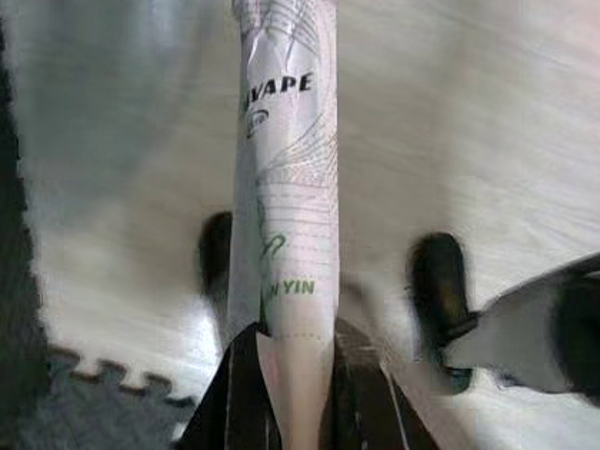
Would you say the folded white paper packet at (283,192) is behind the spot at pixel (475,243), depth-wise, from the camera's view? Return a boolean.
False
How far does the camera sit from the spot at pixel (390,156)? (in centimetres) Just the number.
70.4
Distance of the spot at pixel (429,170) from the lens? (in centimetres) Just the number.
71.4
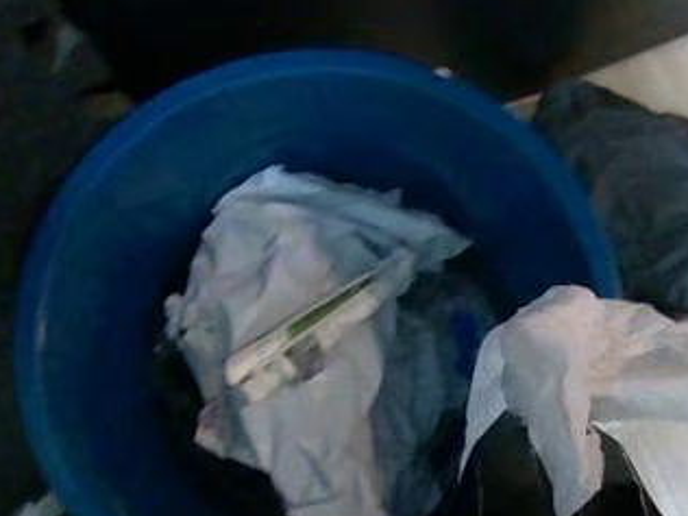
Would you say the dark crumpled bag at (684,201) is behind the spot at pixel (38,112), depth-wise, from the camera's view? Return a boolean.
True
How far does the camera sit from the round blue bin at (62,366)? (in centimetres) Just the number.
48.7
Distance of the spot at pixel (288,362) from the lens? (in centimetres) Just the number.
55.9
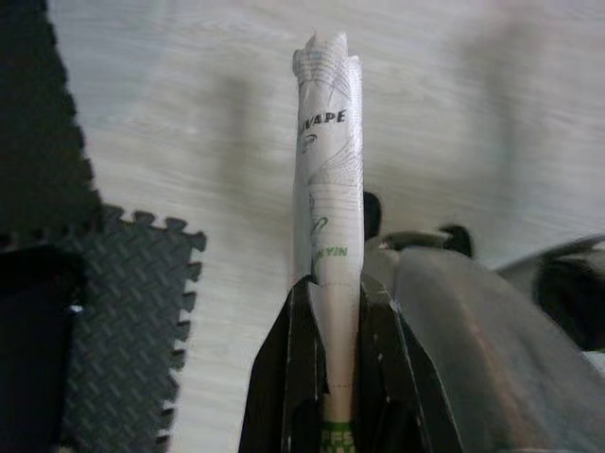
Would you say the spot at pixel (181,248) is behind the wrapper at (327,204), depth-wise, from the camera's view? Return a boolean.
True
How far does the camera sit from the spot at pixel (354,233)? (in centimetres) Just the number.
10.4
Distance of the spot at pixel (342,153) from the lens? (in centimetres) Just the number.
11.8
